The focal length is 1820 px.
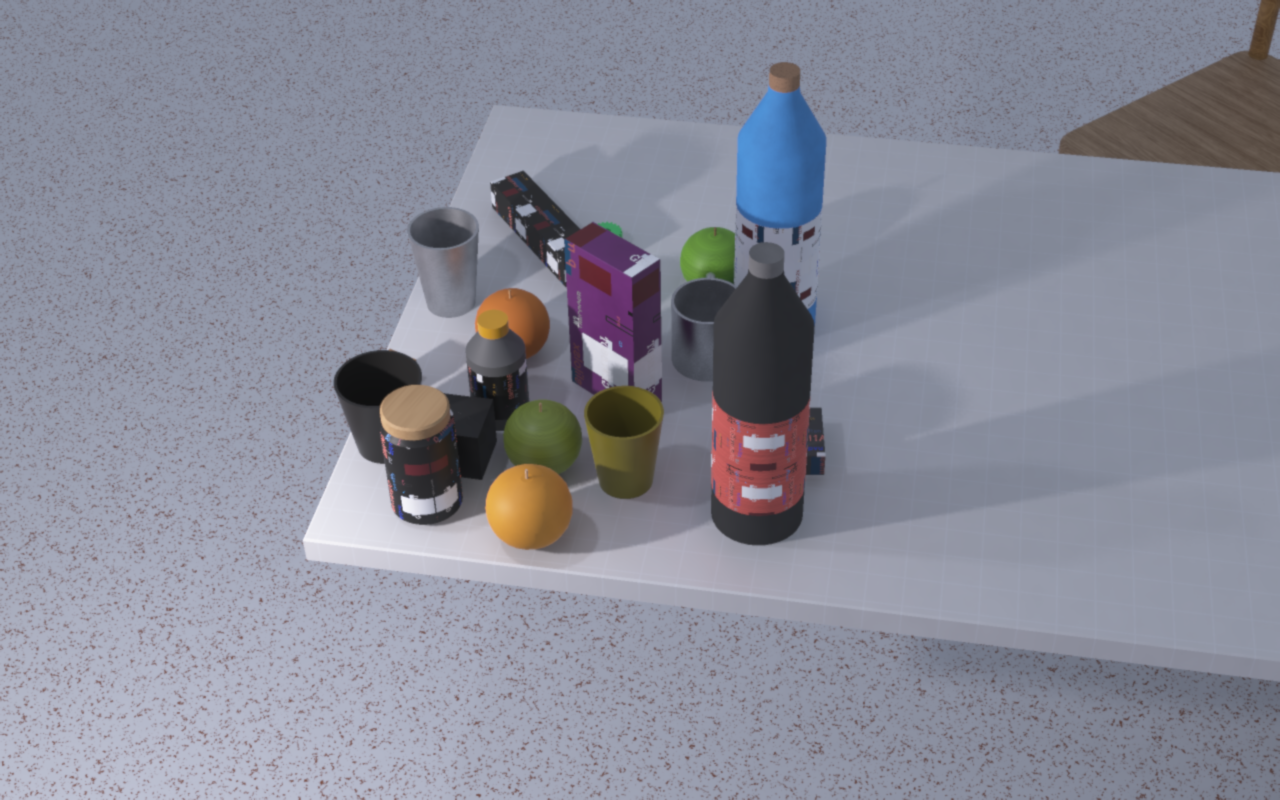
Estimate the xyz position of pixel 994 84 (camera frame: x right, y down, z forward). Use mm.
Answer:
(674, -600, 3450)

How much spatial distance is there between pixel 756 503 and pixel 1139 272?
0.60 m

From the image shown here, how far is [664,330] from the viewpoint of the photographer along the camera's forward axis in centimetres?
194.2

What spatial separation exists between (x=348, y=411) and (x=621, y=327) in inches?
10.85

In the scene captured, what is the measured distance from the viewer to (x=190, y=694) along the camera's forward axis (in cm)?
238.4

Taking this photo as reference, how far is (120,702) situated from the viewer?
7.794ft

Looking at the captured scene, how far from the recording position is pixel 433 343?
1.93 meters

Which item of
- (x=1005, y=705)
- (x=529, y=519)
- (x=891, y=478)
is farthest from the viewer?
(x=1005, y=705)

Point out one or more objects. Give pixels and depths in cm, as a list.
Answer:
- box (534, 219): 203.0 cm

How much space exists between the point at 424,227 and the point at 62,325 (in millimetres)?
1239

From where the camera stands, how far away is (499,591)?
2510 mm

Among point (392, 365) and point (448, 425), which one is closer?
point (448, 425)

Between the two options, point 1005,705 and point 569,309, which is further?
point 1005,705

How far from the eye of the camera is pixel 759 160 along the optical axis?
1.77 m

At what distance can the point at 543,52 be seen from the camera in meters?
3.56

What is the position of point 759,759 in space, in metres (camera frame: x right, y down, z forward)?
(0.151, 0.454, 2.291)

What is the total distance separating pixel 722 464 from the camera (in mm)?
1658

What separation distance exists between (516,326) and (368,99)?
1.71m
